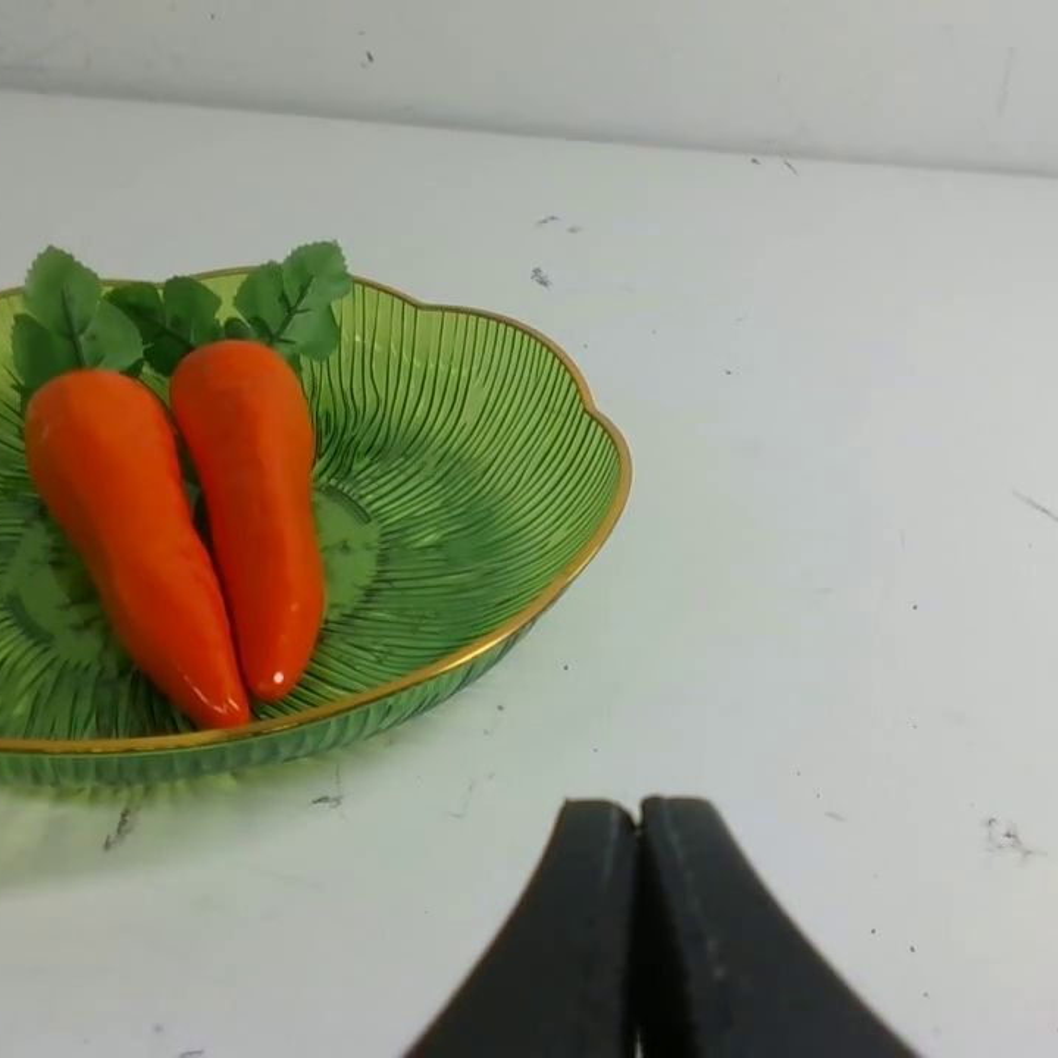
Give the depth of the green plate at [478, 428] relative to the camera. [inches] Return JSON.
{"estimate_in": 17.3}
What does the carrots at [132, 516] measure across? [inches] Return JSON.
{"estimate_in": 1.3}
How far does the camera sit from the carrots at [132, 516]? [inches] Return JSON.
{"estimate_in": 14.1}
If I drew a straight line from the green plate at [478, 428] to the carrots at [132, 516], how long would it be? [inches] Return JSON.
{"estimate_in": 4.8}
